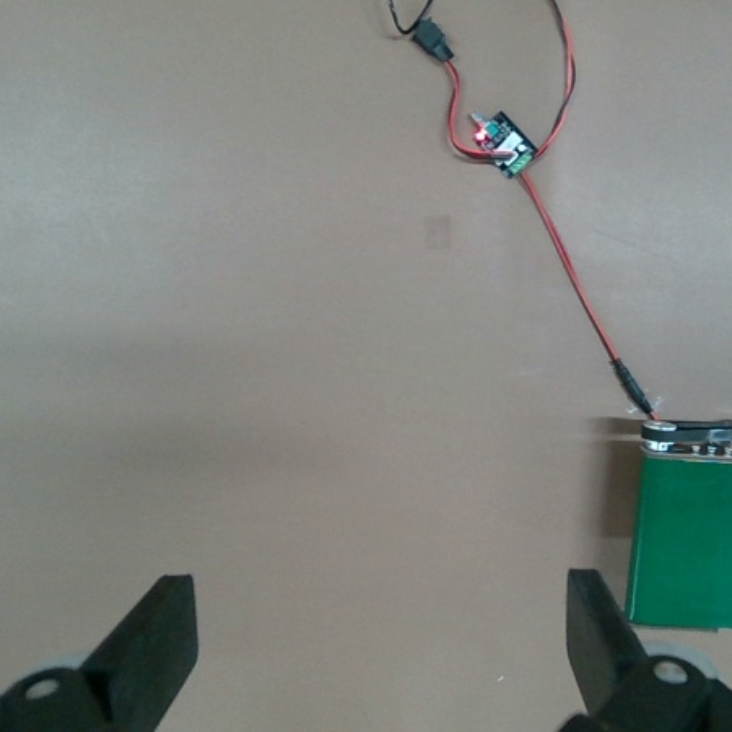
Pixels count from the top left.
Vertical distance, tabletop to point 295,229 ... 0 mm
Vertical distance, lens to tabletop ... 571 mm
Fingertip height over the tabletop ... 416 mm
